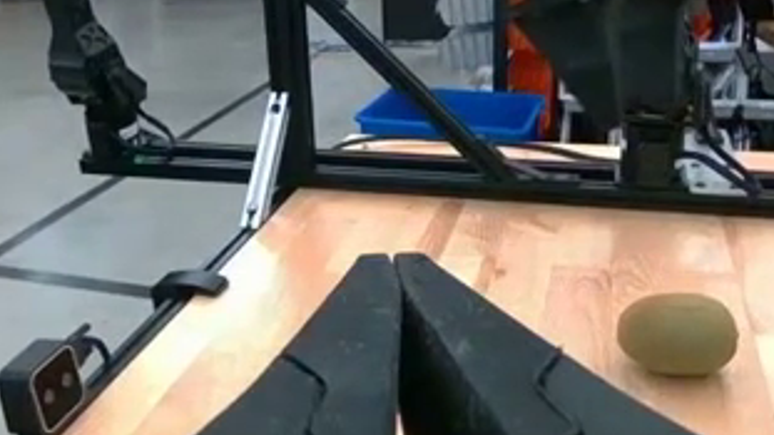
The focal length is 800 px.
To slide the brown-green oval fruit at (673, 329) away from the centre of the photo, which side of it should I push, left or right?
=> Left
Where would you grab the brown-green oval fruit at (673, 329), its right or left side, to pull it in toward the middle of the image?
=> Left
